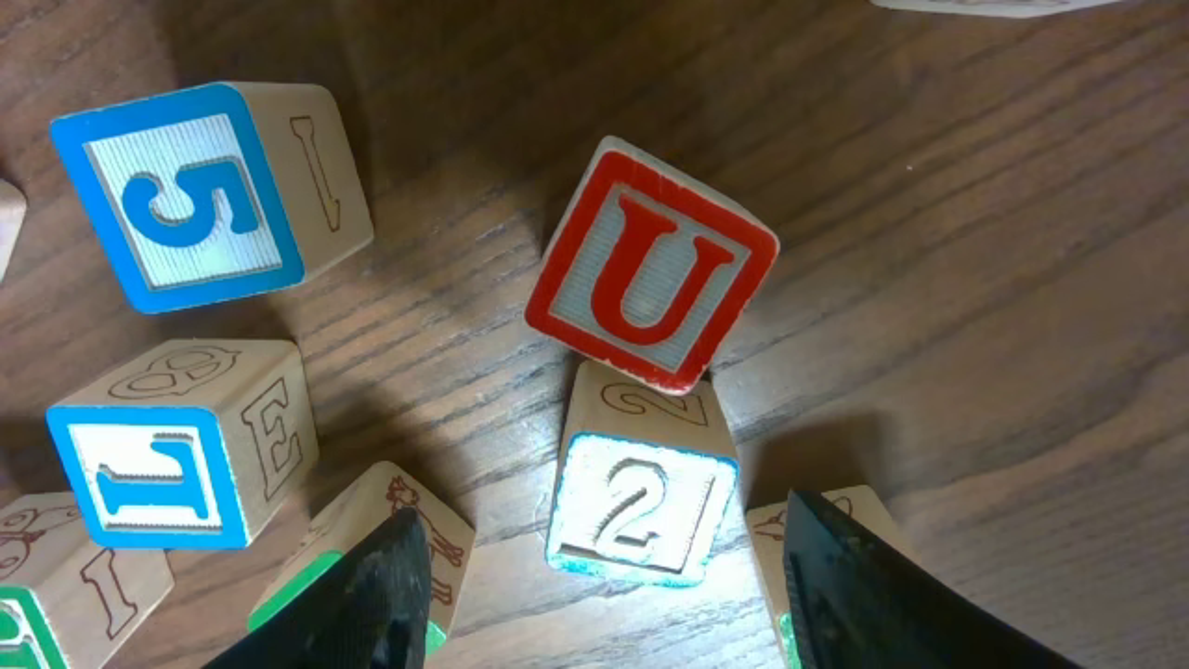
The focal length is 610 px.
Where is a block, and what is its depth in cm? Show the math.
Pixel: (212, 173)
Opposite edges: (191, 89), (238, 298)
Apparent size = √((238 - 191)² + (298 - 89)²) = 214 px
Real size ≈ 3.0 cm
Distance from the camera = focal length · real size / apparent size = 610 · 3.0 / 214 = 8.6 cm
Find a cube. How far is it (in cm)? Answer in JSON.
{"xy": [182, 435], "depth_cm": 10.3}
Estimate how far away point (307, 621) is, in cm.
6.3
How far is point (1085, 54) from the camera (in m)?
0.106
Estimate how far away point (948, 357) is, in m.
0.127
